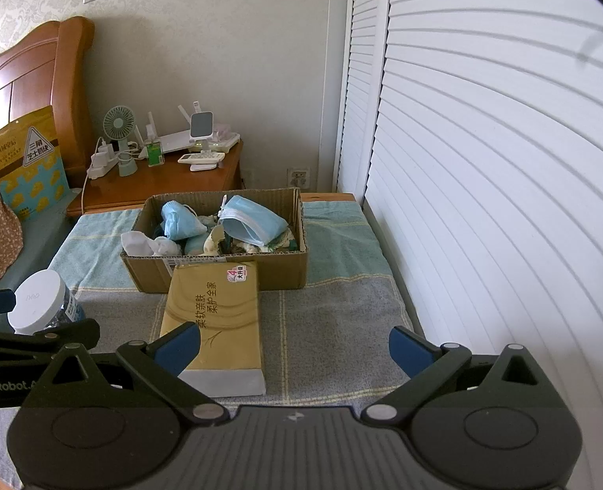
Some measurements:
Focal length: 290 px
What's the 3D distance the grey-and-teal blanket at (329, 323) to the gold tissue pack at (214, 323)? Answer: 131 millimetres
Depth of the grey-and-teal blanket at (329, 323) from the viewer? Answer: 322 millimetres
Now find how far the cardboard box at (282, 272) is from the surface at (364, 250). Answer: 139 millimetres
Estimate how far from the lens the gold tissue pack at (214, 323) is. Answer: 252 millimetres
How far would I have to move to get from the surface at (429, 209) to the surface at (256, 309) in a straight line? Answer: 223 millimetres
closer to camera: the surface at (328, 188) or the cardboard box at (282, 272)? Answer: the cardboard box at (282, 272)
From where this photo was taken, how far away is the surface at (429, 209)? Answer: 323 millimetres
